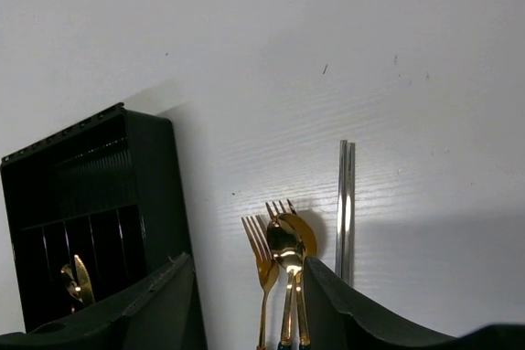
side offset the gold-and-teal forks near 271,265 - 13 millimeters to the right
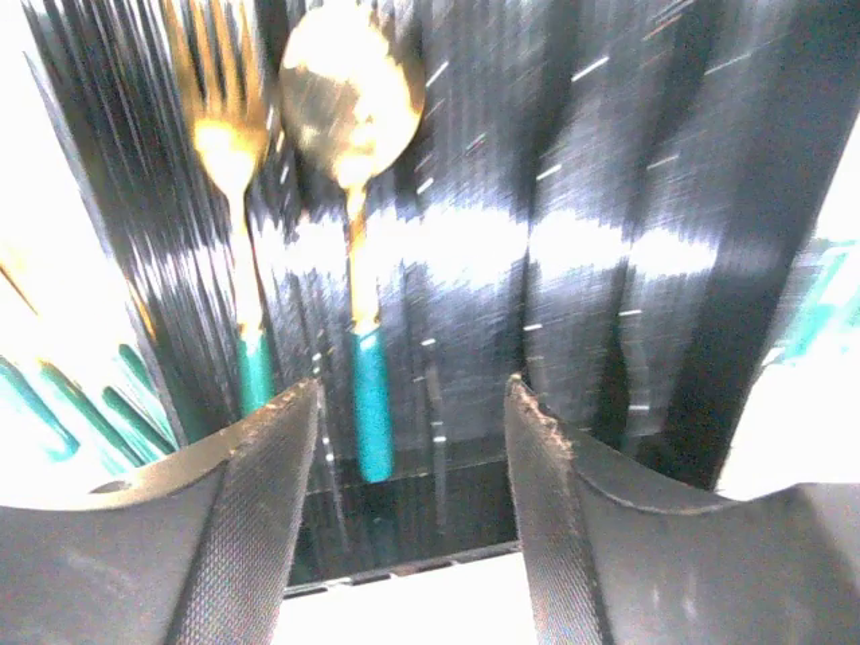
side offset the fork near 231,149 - 54 millimeters to the left
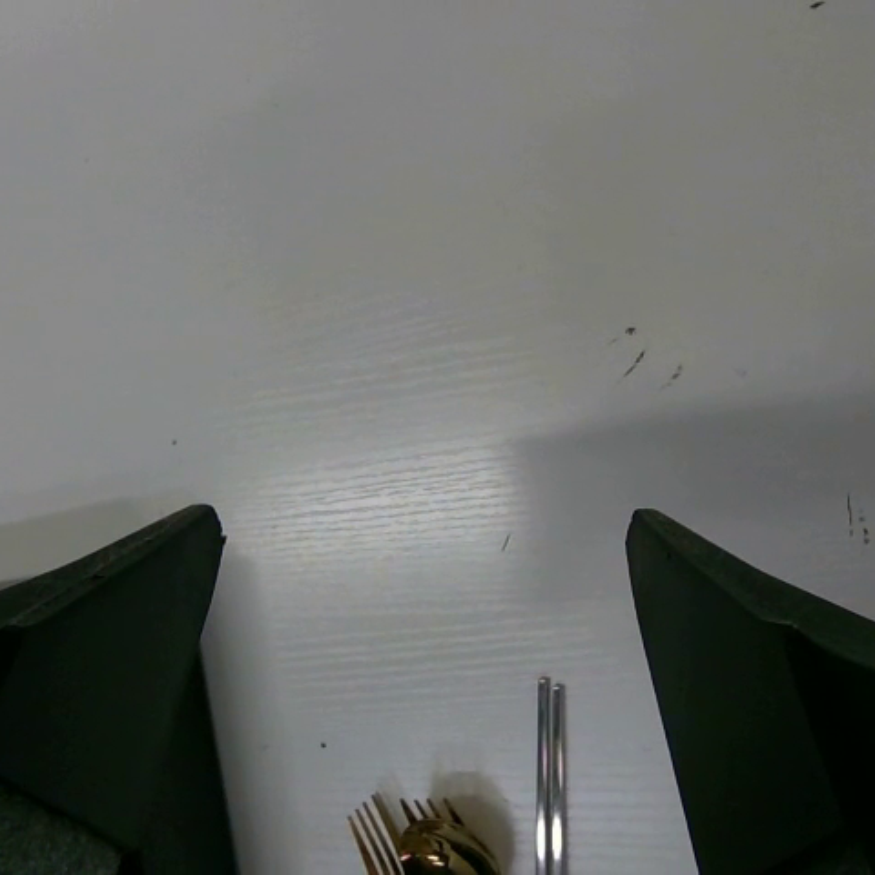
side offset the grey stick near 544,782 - 42 millimeters to the right
